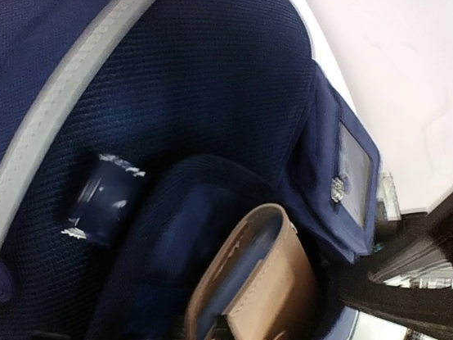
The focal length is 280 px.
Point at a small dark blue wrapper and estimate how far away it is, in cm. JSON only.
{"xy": [105, 200], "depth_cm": 8.8}
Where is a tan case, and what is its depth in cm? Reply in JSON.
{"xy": [275, 278], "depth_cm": 10.8}
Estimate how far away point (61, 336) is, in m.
0.080
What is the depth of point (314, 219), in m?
0.162
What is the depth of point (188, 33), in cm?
10.4
